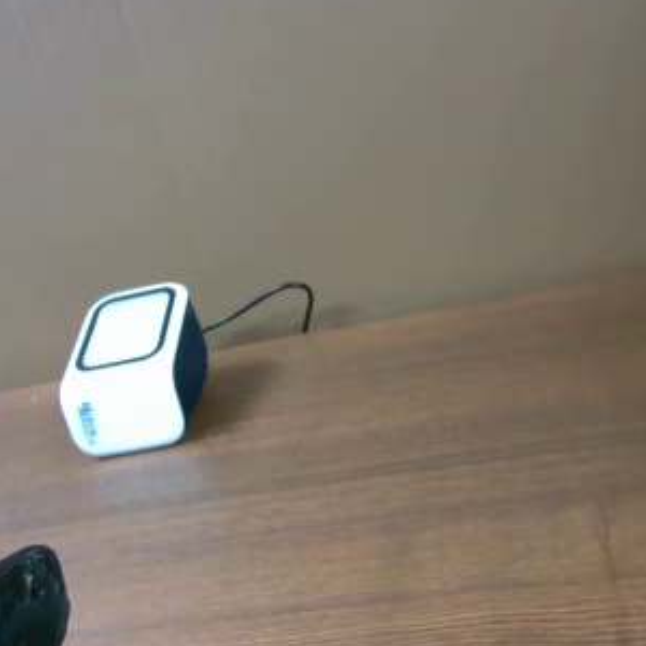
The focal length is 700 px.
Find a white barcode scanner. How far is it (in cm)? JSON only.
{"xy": [138, 362], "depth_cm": 50.9}
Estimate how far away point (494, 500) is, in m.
0.39
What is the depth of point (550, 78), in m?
0.57
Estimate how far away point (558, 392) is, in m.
0.47
